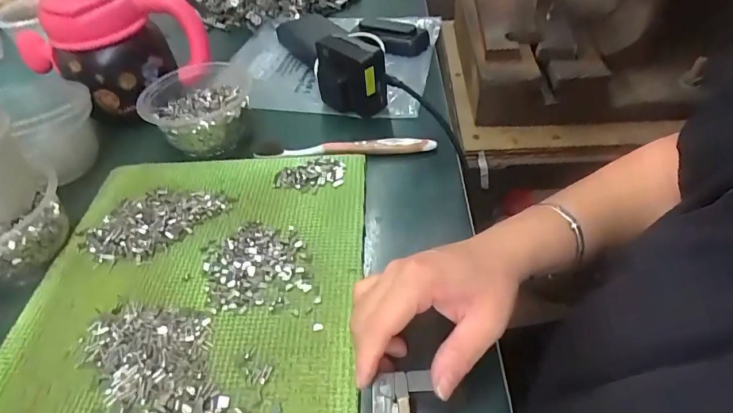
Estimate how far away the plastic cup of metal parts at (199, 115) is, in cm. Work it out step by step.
Edge pixels: (136, 104), (247, 104)
True size: about 12.1 cm
Size in pixels = 247 - 136 = 111 px
Focal length: about 440 px
Distance = focal length * true size / size in pixels = 440 * 12.1 / 111 = 48.0 cm
